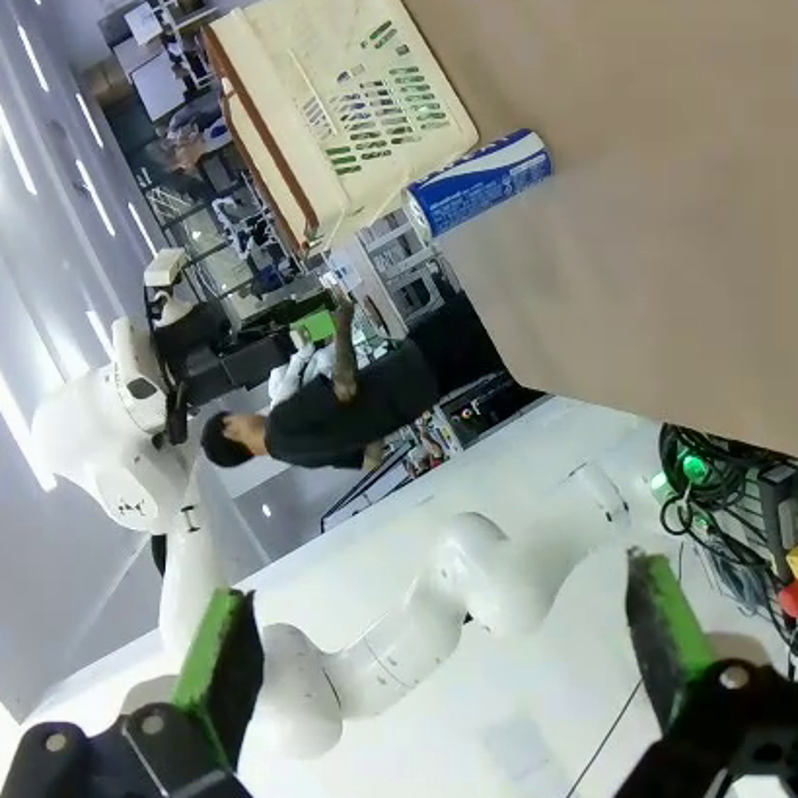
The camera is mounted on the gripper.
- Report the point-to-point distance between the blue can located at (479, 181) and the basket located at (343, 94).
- Going straight from the blue can to the basket covers 8.2 in.
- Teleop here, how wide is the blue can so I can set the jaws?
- The real-world width of the blue can is close to 1.9 in.
